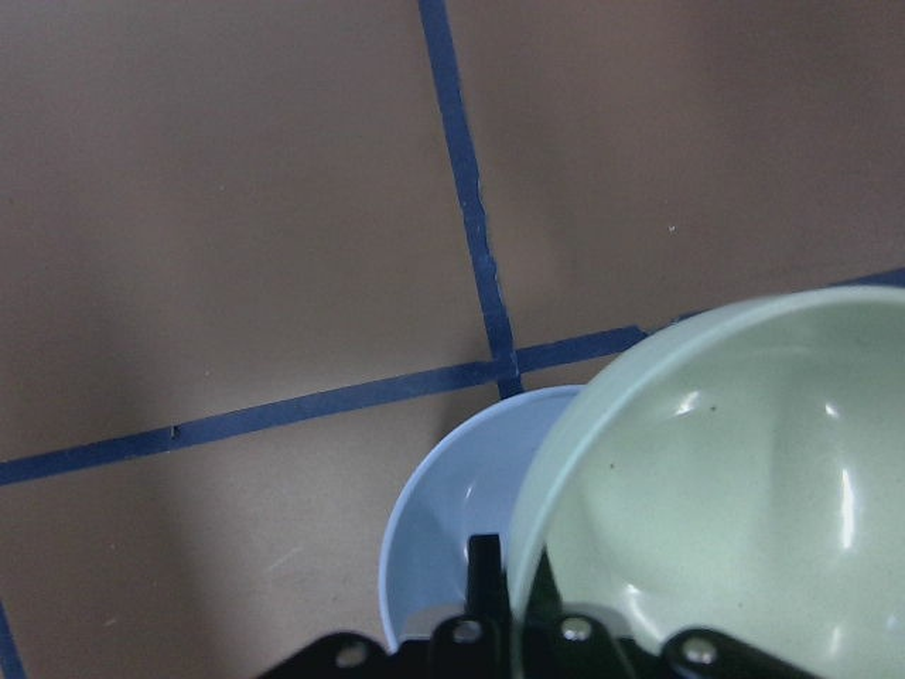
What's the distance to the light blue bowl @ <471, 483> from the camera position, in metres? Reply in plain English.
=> The light blue bowl @ <471, 483> lies at roughly 0.257 meters from the camera.
